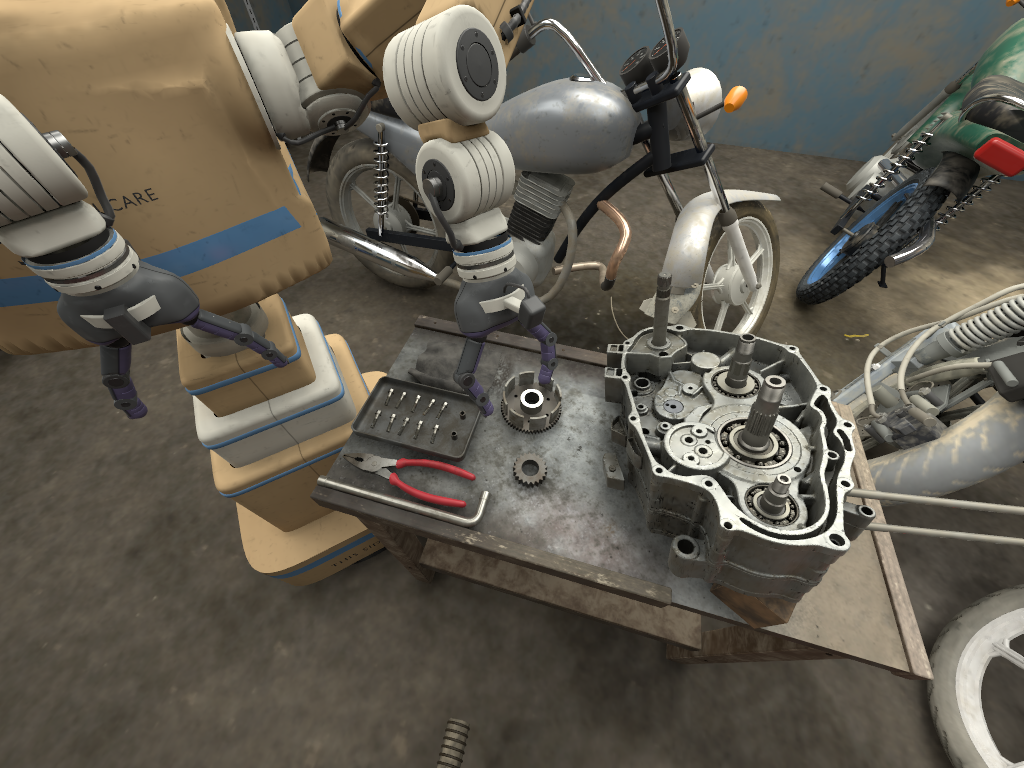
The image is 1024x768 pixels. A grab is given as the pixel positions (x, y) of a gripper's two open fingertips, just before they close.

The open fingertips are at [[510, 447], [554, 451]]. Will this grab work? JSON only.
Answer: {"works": false, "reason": "misses"}

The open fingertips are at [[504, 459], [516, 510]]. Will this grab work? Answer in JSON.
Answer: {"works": false, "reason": "slips"}

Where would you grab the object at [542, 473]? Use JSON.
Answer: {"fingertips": [[506, 469], [552, 476]]}

